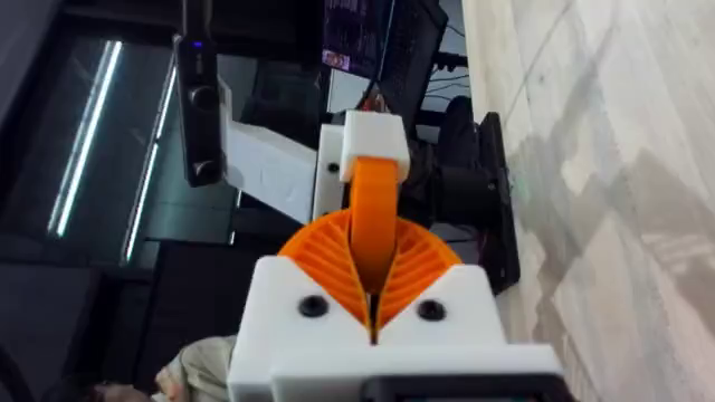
Taking the surface at x=554, y=92 as the closer one, how much farther is the surface at x=83, y=76, in meters? A rough figure will do. Return JSON.
=> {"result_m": 2.7}
In this picture, how far from the camera is the surface at x=62, y=141, in meters? A rough figure will do. Return JSON.
=> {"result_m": 2.9}
Could you estimate how far the surface at x=191, y=216 is from the camera, in meters? A rough figure will do. Return JSON.
=> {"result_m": 3.2}
